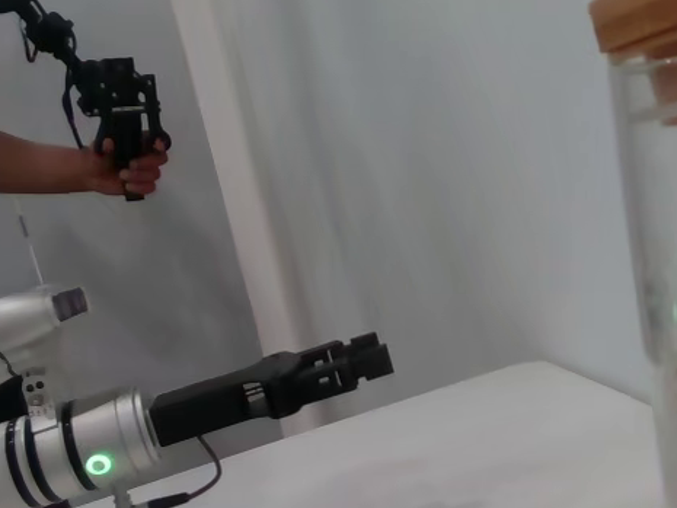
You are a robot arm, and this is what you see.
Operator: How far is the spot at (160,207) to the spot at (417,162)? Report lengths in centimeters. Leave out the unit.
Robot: 78.6
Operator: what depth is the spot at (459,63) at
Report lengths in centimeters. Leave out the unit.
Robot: 82.7
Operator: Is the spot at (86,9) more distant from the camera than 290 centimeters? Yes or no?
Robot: No
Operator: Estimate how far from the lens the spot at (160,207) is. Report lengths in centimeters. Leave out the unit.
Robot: 163.3
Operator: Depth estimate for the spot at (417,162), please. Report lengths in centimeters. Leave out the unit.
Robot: 96.4
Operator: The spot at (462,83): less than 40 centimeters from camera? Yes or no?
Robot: No
